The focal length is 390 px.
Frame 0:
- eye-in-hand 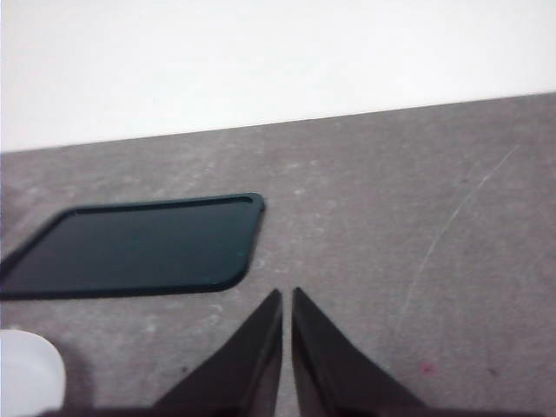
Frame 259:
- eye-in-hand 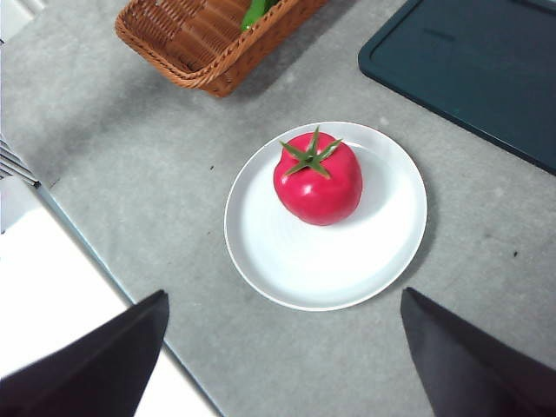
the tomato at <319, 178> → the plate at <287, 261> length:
3.6 inches
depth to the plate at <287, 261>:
14.2 inches
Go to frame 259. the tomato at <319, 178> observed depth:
12.4 inches
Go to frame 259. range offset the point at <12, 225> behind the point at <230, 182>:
2.6 inches
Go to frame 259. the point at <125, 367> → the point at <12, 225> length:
19.3 inches
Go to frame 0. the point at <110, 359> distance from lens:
11.3 inches
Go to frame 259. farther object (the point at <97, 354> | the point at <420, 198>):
The point at <420, 198>
